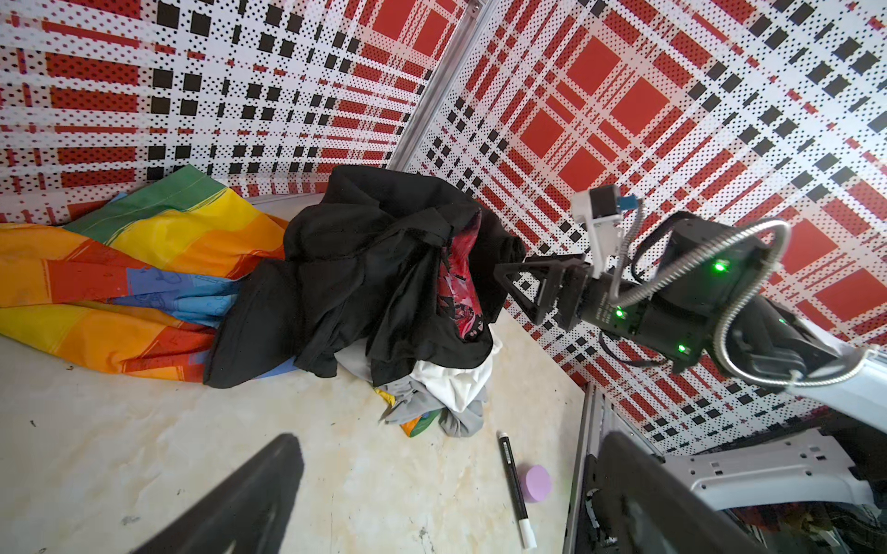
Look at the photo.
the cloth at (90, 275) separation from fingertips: 44 centimeters
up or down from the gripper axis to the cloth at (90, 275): down
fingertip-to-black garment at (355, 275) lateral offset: left by 10 centimeters
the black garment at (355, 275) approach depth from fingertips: 24 centimeters
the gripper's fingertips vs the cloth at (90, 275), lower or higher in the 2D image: lower
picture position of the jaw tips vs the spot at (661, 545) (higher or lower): higher
